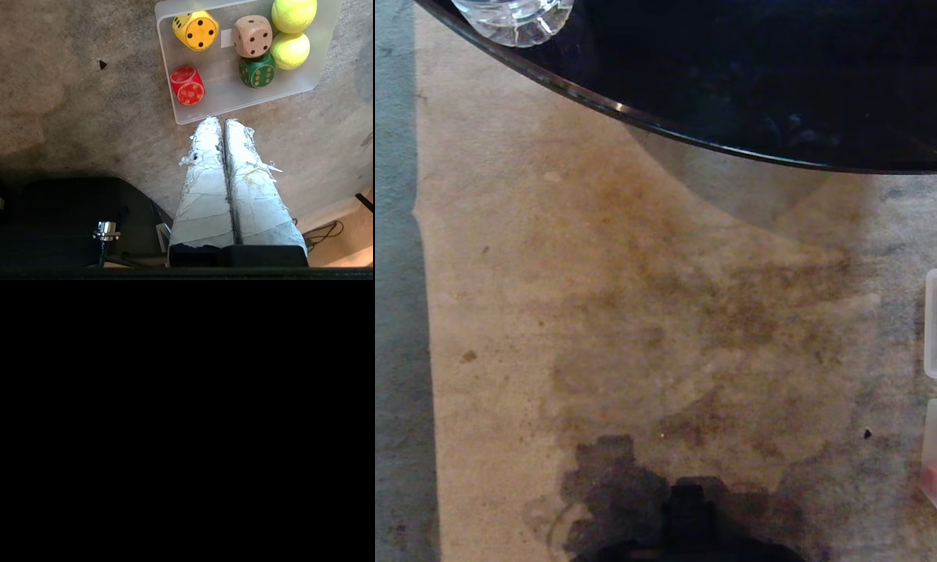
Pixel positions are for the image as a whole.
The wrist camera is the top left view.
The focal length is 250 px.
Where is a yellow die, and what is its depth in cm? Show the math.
Position in the image: (196, 31)
Endpoints: (181, 42), (209, 14)
Span in pixels = √((209 − 181)² + (42 − 14)²) = 40 px
Actual span ≈ 5.3 cm
Depth = focal length × actual span / span in pixels = 250 × 5.3 / 40 = 33.1 cm
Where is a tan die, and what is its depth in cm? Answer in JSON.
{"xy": [252, 36], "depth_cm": 37.5}
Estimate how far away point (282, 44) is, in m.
0.411
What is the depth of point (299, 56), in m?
0.417
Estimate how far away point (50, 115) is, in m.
0.426
